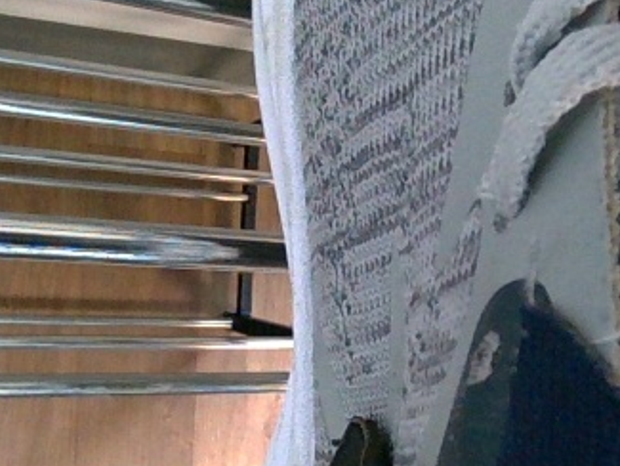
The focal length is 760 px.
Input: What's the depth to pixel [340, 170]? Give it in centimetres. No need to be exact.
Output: Roughly 11 cm.
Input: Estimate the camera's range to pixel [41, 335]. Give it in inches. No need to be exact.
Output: Roughly 25 in.
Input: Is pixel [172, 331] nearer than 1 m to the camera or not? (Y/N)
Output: Y.
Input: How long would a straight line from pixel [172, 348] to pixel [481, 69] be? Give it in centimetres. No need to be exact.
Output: Roughly 62 cm.
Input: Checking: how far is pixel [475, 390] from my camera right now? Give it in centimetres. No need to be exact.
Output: Roughly 7 cm.
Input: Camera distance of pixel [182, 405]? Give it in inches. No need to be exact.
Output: Roughly 27 in.
